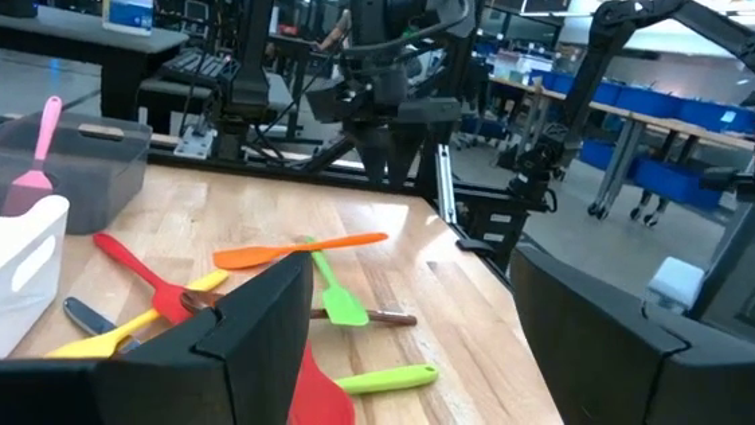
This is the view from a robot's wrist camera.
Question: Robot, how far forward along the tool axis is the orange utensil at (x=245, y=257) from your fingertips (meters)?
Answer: 0.32 m

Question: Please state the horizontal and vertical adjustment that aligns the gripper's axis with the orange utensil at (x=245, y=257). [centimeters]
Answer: left 15 cm / down 18 cm

